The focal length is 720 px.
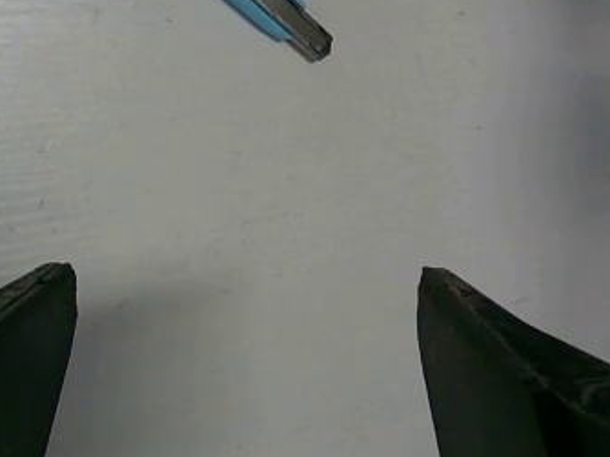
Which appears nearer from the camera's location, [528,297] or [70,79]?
[70,79]

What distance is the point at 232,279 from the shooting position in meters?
0.262

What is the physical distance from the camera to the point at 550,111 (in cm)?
36.5

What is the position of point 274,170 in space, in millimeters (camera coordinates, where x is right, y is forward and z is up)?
(-12, 266, 22)

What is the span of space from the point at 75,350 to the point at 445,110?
0.186 metres

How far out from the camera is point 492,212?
1.144 feet

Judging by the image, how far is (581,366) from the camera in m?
0.093

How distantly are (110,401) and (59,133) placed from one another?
91 mm

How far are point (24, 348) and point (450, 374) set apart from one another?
0.072m

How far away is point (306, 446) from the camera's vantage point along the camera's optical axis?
0.979 ft

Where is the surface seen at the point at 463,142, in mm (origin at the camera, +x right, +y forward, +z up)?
(72, 328, 39)

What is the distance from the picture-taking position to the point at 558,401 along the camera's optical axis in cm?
8.0

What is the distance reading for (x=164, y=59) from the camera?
0.758 ft

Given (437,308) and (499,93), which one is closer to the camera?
(437,308)

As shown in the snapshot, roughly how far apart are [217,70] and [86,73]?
47 millimetres

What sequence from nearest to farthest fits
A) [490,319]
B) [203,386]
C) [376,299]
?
[490,319]
[203,386]
[376,299]

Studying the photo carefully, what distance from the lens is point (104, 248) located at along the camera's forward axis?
229 mm

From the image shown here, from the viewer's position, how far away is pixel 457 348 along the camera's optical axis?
117 millimetres

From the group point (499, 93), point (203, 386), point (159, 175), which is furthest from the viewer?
point (499, 93)

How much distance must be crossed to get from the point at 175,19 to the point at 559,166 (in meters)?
0.230

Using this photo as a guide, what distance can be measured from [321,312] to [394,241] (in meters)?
0.047

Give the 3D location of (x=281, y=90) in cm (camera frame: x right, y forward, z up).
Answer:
(-0.9, 26.2, 5.1)

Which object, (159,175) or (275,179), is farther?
(275,179)
